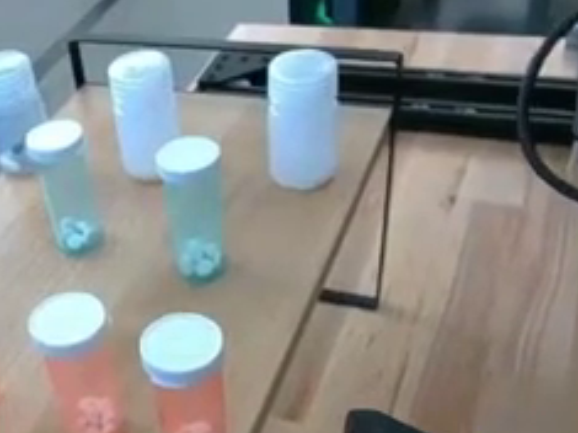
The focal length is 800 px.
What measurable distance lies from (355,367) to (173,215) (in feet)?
0.704

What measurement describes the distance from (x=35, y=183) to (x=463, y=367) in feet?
0.924

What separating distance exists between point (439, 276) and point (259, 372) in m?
0.287

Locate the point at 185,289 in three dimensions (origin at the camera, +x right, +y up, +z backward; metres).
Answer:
(-0.047, -0.033, -0.360)

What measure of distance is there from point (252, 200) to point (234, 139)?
0.198 feet

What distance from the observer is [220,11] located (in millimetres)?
3068

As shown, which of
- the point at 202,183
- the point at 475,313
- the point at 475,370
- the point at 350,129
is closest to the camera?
the point at 202,183

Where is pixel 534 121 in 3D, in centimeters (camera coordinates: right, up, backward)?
(18.9, 7.2, -70.4)

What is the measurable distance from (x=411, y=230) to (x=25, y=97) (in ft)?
1.036

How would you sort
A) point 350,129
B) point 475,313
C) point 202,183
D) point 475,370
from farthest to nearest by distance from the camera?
point 475,313 > point 475,370 > point 350,129 > point 202,183

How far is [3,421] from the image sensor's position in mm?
298

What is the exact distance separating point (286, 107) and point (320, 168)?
0.038 m

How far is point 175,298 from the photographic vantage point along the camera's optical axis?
1.163 feet

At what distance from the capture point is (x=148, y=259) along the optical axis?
377mm

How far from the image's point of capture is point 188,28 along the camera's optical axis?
297.8 centimetres

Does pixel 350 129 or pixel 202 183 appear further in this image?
pixel 350 129

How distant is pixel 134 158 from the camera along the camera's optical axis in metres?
0.426

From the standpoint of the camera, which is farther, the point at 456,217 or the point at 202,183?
the point at 456,217

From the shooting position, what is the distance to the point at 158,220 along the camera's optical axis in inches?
15.83

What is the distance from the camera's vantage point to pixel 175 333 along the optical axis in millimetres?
248

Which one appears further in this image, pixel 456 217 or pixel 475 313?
pixel 456 217

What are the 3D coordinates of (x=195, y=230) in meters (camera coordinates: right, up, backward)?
(-0.041, -0.006, -0.348)

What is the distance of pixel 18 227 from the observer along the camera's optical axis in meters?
0.401
